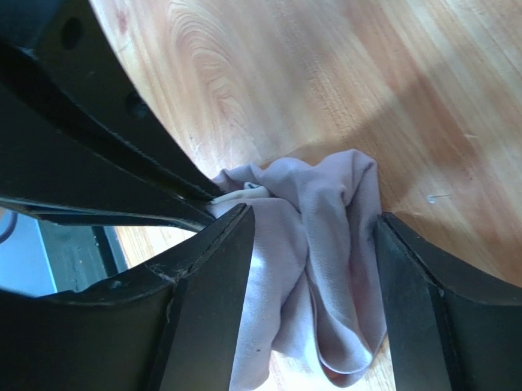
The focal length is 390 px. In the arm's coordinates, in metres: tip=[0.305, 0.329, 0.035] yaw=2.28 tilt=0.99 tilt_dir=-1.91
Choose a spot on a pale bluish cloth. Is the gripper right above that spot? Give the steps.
Pale bluish cloth: pixel (314, 317)
Going straight down, the gripper lands at: (311, 218)
Gap right in the image ≈ -0.004 m
Gap up in the image ≈ -0.044 m
Image right, in the arm's axes = (cos(yaw), sin(yaw)) = (cos(2.28), sin(2.28)) = (-0.651, 0.759)
Image up, in the arm's axes = (-sin(yaw), cos(yaw)) = (-0.759, -0.651)
Move = gap right × image right + gap up × image up = -0.004 × (-0.651, 0.759) + (-0.044) × (-0.759, -0.651) = (0.036, 0.026) m
Target = tip + move = (0.305, 0.329) + (0.036, 0.026) = (0.341, 0.355) m
Length of the move = √(0.036² + 0.026²) = 0.044 m
Lined up (within 0.02 m)? 0.044 ≥ 0.02, so no
